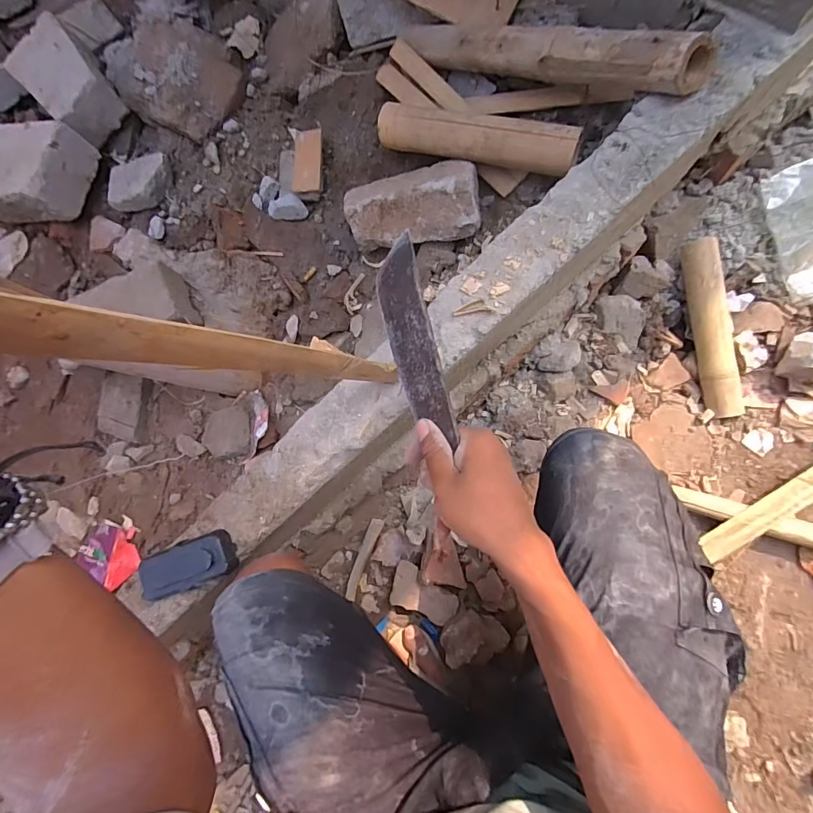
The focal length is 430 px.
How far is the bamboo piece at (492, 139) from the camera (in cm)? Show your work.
Opposite edges: (376, 123), (577, 153)
True size ≈ 27.2 cm
Size in pixels = sqrt((577 - 376)^2 + (153 - 123)^2) = 203 px
Distance = focal length * true size / size in pixels = 430 * 27.2 / 203 = 57.6 cm
